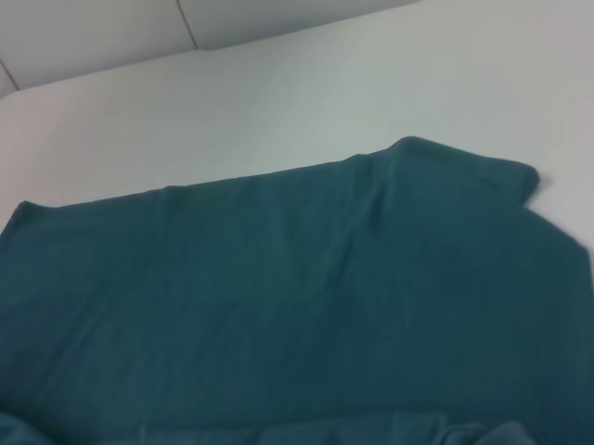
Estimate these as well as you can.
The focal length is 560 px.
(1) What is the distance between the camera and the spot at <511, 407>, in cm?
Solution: 27.7 cm
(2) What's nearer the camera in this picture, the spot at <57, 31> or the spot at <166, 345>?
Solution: the spot at <166, 345>
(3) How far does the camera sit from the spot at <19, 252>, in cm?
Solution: 55.5 cm
